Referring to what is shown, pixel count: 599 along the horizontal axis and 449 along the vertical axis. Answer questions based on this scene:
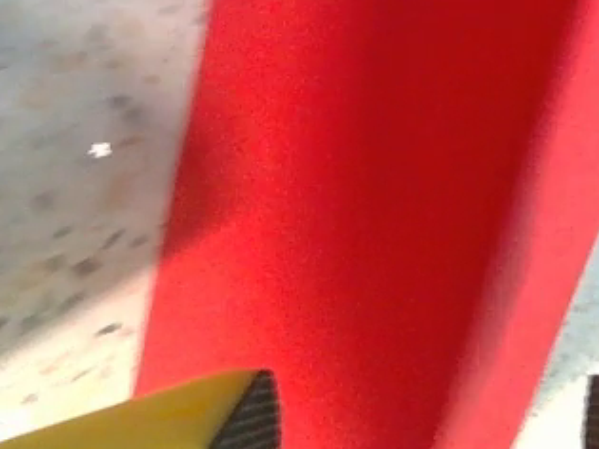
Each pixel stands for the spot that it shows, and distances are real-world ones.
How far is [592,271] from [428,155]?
0.311 ft

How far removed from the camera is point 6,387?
0.10 meters

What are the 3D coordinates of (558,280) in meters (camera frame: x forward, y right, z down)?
(0.189, 0.067, 0.015)

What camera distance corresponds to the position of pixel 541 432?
9.39 inches

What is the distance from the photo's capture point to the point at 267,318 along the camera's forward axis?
0.422 feet

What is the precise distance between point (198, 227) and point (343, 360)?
0.05m

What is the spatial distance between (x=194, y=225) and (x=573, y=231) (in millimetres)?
110

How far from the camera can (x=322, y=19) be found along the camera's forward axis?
10.2cm

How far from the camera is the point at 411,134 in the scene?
0.411 feet

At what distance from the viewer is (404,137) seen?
124 millimetres

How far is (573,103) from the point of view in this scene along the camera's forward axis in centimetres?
15.1

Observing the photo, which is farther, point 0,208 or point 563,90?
point 563,90

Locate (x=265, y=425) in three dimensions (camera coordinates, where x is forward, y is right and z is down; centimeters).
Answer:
(9.9, -0.4, 2.5)

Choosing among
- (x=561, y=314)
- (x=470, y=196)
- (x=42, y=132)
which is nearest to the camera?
(x=42, y=132)

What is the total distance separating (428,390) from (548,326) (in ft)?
0.15

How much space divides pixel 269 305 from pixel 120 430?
0.165ft

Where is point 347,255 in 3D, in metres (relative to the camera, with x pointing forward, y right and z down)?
(0.132, 0.009, 0.005)

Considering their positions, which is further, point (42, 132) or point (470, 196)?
point (470, 196)

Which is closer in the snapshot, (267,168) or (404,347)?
(267,168)

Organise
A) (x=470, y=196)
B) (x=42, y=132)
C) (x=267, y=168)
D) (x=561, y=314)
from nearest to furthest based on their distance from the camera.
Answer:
(x=42, y=132)
(x=267, y=168)
(x=470, y=196)
(x=561, y=314)

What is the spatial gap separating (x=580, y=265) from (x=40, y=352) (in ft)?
0.46

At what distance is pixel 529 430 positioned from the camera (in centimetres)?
23.0

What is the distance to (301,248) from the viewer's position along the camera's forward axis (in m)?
0.12
